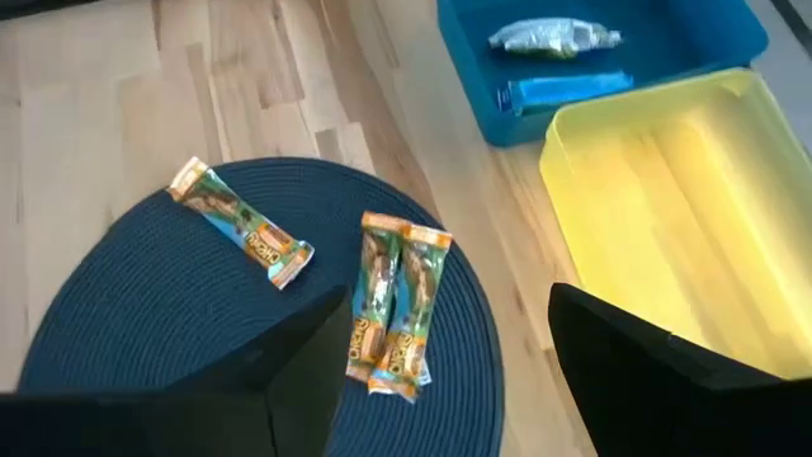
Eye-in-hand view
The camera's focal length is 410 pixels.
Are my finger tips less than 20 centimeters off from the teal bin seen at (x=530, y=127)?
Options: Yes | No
No
